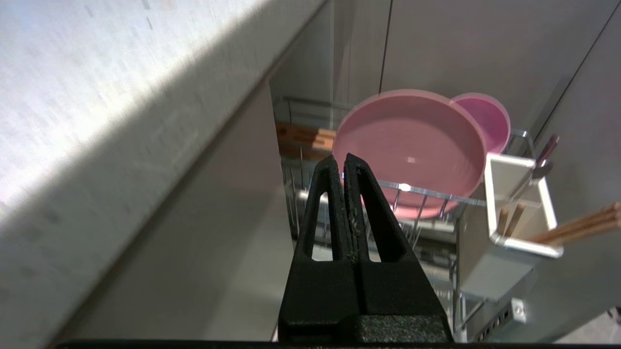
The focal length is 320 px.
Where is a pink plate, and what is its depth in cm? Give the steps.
Location: (415, 136)
Endpoints: (342, 122), (486, 152)
Size in the image = √((486 - 342)² + (152 - 122)²) = 147 px
Actual size ≈ 19.9 cm
Depth = focal length × actual size / size in the image = 320 × 19.9 / 147 = 43.3 cm
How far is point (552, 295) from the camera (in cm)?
44.5
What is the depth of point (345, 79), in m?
0.630
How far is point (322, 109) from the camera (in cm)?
64.3
